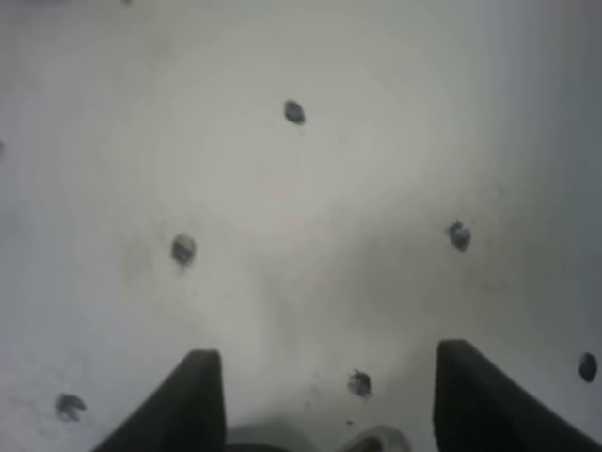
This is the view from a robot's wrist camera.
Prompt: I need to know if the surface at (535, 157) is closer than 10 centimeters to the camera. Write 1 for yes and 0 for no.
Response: 0

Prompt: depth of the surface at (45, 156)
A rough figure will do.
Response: Approx. 22 centimeters.

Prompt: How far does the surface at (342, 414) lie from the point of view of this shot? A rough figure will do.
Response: Approx. 22 centimeters.

